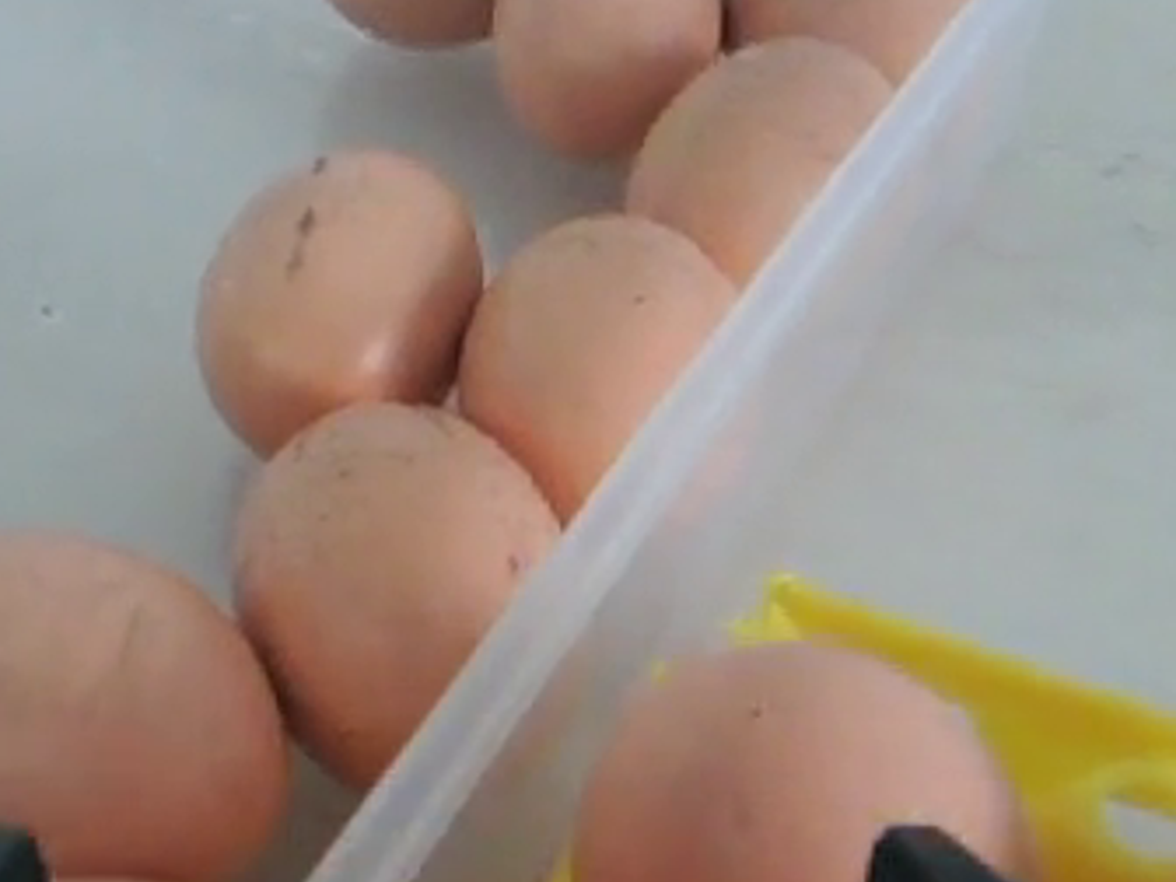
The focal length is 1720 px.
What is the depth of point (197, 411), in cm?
28.7
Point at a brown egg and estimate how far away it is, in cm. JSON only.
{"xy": [348, 274], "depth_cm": 24.5}
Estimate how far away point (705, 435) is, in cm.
19.5
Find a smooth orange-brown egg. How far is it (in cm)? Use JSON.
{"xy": [743, 792], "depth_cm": 14.9}
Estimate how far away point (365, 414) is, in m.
0.226
